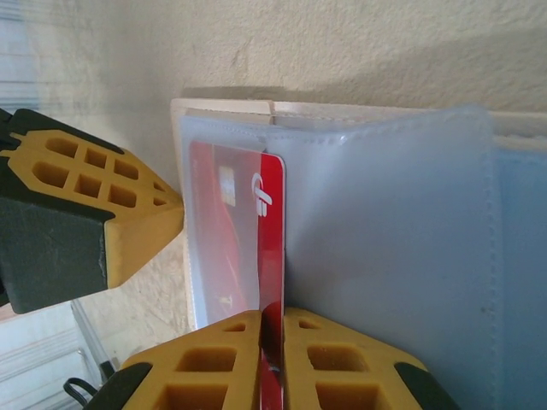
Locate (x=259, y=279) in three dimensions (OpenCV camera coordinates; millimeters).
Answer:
(-3, 22, 96)

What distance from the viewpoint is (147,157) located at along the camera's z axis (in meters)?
0.171

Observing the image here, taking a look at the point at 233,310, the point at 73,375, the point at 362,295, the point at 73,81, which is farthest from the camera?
the point at 73,375

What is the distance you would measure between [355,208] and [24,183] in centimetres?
9.9

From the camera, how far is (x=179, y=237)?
0.159 metres

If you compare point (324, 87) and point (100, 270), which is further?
point (100, 270)

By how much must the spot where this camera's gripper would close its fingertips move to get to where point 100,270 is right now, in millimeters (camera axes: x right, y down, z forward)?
(-62, -10, 27)

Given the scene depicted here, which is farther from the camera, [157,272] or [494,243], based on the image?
[157,272]

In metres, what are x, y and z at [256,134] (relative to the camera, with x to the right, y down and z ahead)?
(-0.004, -0.018, 0.091)

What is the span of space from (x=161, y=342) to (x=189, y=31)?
18.4cm

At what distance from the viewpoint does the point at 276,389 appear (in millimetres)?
91

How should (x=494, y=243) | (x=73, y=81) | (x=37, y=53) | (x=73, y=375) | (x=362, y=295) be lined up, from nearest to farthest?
(x=494, y=243)
(x=362, y=295)
(x=73, y=81)
(x=37, y=53)
(x=73, y=375)

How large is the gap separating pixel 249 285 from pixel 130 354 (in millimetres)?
252

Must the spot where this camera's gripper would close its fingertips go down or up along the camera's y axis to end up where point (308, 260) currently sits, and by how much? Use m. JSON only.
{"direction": "up", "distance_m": 0.019}

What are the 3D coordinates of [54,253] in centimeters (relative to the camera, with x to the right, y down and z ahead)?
(-7.2, 1.7, 11.0)

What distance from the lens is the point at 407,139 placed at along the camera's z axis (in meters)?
0.062

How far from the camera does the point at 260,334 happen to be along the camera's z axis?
0.267ft

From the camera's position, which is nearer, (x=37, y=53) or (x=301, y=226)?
(x=301, y=226)

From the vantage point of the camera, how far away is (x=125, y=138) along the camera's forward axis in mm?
191

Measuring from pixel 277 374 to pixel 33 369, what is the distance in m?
0.657

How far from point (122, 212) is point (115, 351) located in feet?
0.981

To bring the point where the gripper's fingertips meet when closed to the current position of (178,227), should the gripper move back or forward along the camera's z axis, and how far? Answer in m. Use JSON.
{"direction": "forward", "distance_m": 0.050}

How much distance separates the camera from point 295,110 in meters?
0.087

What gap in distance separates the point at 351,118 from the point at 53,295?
0.394 ft

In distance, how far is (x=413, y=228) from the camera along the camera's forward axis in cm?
6.4

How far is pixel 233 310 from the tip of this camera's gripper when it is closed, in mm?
27

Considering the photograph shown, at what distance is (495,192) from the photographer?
0.053m
